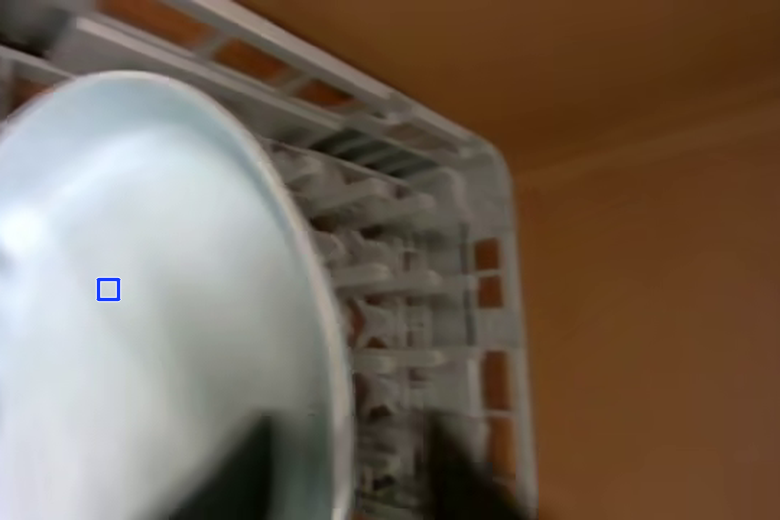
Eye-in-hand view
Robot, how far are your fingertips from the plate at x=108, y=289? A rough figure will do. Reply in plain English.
The plate at x=108, y=289 is 0.11 m away.
